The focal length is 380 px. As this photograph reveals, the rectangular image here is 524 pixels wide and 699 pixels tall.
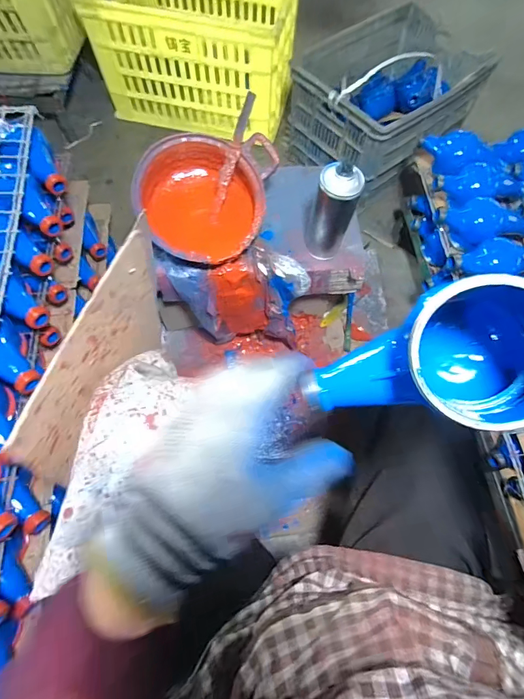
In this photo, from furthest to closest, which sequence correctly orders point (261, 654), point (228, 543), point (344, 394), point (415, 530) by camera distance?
point (415, 530)
point (261, 654)
point (344, 394)
point (228, 543)

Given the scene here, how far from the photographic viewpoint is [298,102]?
3.182 feet

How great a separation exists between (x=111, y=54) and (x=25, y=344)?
906mm

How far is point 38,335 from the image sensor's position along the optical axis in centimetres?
59.3

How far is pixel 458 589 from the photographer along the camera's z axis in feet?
1.317

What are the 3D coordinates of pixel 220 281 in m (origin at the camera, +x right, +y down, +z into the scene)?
(-0.071, -0.118, 0.652)

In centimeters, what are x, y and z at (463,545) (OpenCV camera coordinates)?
(22.4, 21.7, 41.3)

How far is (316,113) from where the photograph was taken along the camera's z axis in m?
0.940

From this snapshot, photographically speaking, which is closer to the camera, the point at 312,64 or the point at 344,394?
the point at 344,394

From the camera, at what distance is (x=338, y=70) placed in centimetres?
102.6

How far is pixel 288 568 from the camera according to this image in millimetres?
445

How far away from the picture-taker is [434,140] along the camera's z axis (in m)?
0.771

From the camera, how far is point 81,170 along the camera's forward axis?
108.3 centimetres

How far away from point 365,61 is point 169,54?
21.39 inches

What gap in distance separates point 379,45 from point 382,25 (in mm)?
43

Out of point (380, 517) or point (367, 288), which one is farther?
point (367, 288)

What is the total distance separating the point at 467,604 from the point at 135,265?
531 mm

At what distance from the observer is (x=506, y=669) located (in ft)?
1.129

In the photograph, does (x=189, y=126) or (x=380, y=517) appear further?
(x=189, y=126)

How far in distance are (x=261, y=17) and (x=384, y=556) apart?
1432 millimetres

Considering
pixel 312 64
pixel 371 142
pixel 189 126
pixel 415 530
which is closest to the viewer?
pixel 415 530

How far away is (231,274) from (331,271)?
0.590 ft

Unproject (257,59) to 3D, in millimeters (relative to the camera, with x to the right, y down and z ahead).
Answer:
(-11, -731, 934)
